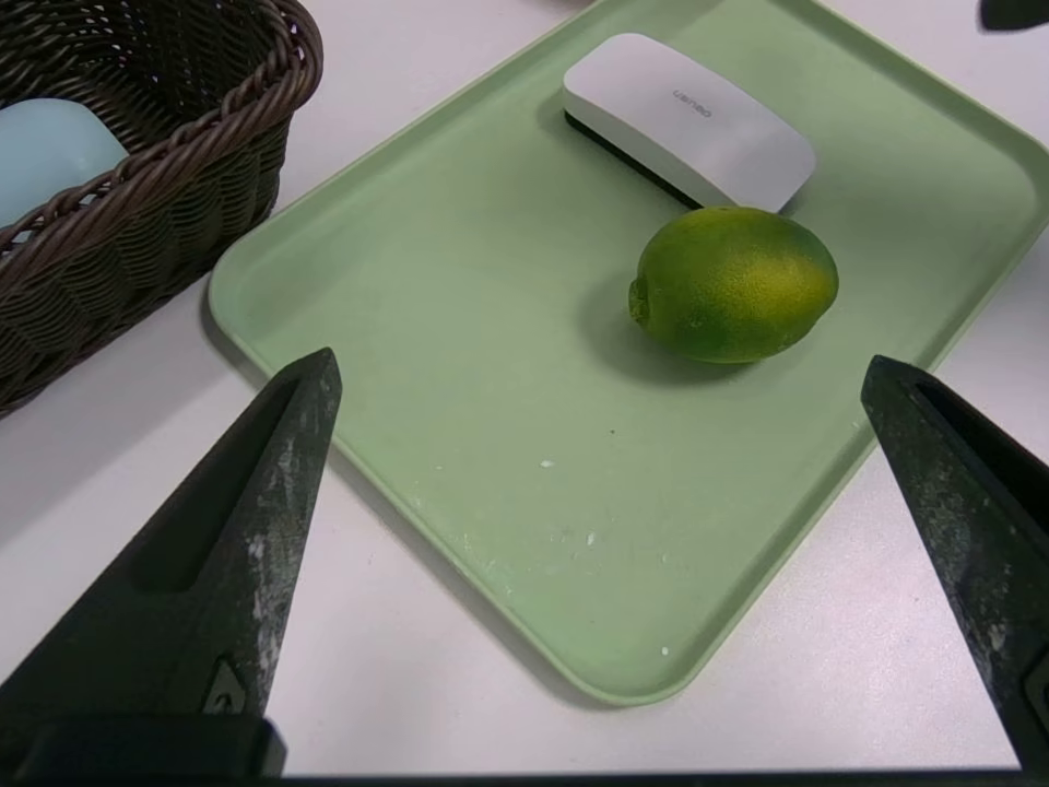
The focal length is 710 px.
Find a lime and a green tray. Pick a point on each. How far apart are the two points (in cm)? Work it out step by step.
Lime: pixel (732, 291), depth ≈ 27.0 cm
Green tray: pixel (616, 473), depth ≈ 29.6 cm
Difference in the image plane ≈ 8.4 cm
Depth difference = 29.6 - 27.0 = 2.6 cm
Straight-line distance = √(difference in the image plane² + depth difference²) = √(8.4² + 2.6²) = 8.8 cm
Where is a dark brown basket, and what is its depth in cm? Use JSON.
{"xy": [193, 72], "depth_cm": 32.5}
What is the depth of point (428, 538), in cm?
27.3
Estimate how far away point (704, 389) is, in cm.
31.5
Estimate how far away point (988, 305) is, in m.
0.347
